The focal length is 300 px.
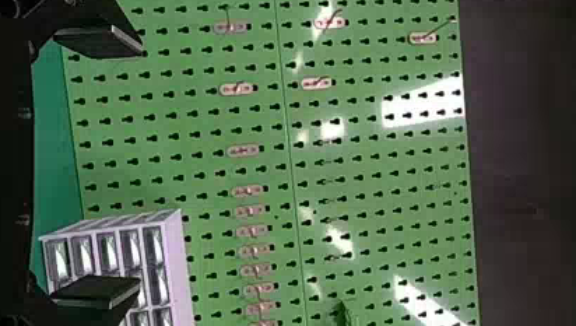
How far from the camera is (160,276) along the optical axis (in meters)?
0.569

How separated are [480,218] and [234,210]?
177.8cm

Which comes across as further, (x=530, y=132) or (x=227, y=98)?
(x=530, y=132)

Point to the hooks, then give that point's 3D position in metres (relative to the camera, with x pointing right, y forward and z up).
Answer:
[249,190], at (-0.095, 0.747, -0.069)

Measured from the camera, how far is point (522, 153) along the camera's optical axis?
191.0 centimetres

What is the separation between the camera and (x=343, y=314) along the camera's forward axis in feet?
2.563

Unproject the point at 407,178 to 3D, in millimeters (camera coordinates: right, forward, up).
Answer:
(319, 806, -41)

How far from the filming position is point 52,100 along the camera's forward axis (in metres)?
0.630

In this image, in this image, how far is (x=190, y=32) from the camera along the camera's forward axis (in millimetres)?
716

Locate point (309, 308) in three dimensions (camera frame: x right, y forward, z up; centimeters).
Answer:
(5.6, 77.7, -37.7)

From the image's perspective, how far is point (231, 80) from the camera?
2.404 ft

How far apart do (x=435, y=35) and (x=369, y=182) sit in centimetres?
42.9

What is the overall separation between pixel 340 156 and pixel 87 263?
1.938ft

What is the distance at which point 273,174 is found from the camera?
75.4cm

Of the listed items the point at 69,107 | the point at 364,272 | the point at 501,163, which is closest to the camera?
the point at 69,107

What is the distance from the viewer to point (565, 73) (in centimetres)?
193.6

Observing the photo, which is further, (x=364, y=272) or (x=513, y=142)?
(x=513, y=142)

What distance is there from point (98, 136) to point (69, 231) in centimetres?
23.3
